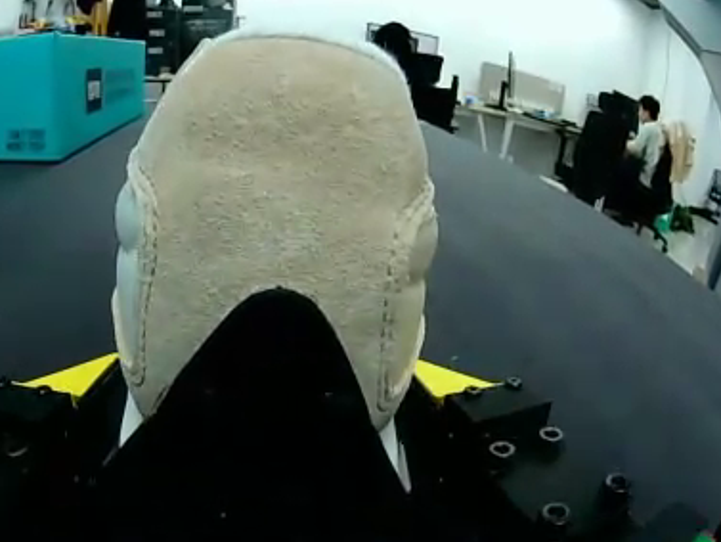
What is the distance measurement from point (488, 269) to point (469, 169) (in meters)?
0.323

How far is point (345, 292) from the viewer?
3.01 inches

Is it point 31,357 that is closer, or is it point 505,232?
point 31,357

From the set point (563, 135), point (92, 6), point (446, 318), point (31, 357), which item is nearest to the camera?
point (31, 357)

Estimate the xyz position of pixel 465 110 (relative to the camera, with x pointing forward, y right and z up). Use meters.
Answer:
(2.810, 0.840, 1.153)

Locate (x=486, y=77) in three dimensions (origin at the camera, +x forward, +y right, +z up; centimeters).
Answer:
(307.0, 116.1, 156.3)

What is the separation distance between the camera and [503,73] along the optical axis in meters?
3.047

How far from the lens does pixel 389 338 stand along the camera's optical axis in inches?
3.23

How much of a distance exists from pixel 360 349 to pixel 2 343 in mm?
150

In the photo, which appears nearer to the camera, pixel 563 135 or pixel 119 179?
pixel 119 179

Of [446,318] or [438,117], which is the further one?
[438,117]

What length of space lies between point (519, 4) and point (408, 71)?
85.72 inches

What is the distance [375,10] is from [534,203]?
2946 millimetres

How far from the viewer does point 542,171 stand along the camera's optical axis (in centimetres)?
354.7

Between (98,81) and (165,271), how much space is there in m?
0.489

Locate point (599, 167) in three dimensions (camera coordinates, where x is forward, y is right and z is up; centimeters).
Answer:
(272.4, 193.8, 69.5)

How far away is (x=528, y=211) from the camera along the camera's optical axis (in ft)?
1.366

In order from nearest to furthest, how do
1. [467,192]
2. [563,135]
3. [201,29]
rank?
[467,192] < [201,29] < [563,135]

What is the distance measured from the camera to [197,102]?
0.065 meters

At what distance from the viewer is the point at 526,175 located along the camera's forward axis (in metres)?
0.593

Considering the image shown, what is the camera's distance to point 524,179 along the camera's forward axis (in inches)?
22.16

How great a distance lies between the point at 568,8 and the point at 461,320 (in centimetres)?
426.7

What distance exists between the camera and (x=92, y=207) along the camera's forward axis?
247 millimetres
